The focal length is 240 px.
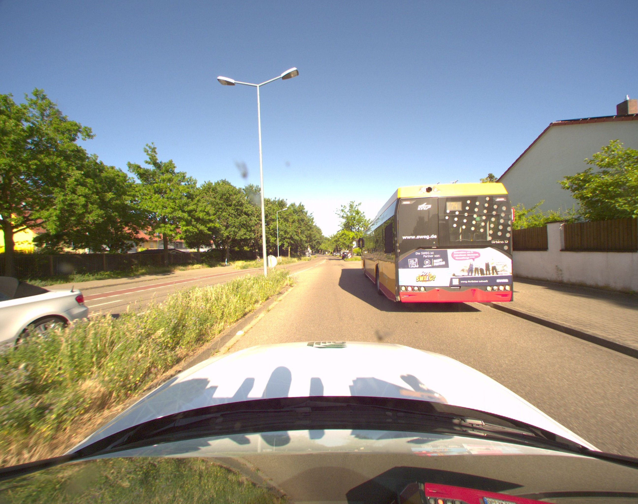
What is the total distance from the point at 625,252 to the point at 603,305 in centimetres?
227

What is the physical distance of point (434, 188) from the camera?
5434mm

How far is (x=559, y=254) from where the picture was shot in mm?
8347

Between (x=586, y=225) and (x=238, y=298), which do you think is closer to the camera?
(x=238, y=298)

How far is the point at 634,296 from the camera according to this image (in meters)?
6.04

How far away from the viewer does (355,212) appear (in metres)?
41.4

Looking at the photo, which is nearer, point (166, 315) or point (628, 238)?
point (166, 315)

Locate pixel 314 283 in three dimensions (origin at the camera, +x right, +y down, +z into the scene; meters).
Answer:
(-0.47, 1.64, 12.11)

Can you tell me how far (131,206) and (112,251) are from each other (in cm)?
552

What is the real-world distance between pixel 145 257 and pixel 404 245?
3055 centimetres

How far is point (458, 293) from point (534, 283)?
586 cm

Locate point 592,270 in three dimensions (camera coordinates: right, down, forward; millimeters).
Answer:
(8224, 596, 7293)

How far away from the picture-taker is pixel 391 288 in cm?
594

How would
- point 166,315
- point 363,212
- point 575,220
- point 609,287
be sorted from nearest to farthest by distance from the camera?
point 166,315 → point 609,287 → point 575,220 → point 363,212

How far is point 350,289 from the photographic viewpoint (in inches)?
387

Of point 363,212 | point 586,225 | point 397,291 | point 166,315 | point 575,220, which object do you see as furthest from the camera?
point 363,212

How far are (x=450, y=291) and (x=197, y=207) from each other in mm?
28054

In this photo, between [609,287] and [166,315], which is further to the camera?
[609,287]

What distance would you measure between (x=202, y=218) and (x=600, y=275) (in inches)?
1115

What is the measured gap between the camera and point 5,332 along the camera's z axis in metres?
3.56

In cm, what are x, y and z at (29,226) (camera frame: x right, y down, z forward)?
(-1883, -150, 1531)

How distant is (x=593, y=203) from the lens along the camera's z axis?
22.7 ft

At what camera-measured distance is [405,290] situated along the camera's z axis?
527cm
